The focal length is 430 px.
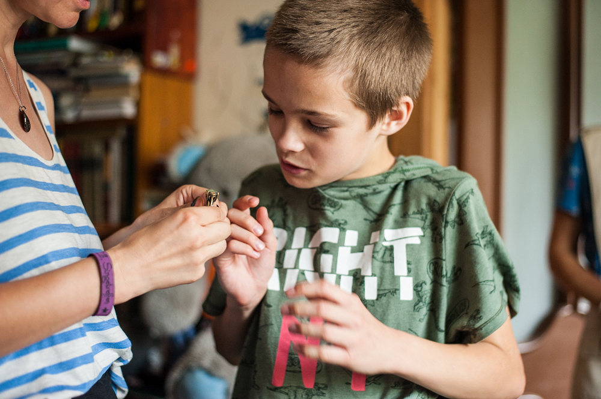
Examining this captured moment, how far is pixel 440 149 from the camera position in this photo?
1531 millimetres

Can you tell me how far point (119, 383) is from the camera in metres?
0.68

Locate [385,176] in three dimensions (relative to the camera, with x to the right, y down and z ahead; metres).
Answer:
(0.15, -0.04, 0.78)

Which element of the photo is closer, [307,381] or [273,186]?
[307,381]

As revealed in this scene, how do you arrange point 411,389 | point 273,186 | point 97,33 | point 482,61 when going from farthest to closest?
point 97,33
point 482,61
point 273,186
point 411,389

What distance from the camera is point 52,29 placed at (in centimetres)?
213

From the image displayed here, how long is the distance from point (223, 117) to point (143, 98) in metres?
0.38

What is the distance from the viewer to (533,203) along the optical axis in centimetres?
195

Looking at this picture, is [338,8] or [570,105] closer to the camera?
[338,8]

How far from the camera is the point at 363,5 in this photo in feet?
2.40

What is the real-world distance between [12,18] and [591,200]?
1.38 meters

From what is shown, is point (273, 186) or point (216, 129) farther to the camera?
point (216, 129)

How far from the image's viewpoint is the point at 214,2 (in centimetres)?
207

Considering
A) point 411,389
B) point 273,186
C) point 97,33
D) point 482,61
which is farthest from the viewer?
point 97,33

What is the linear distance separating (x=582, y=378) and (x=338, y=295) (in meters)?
0.92

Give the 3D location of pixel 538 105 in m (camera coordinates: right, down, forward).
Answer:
(1.06, -0.42, 1.92)

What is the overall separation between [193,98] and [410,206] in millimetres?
1661

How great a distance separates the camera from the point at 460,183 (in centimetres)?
72

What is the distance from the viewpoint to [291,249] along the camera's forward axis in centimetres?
81

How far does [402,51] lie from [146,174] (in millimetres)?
1442

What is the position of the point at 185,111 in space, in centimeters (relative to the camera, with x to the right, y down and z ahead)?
(-56, -43, 210)

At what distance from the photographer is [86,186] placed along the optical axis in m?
2.00

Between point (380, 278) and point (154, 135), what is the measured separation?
150cm
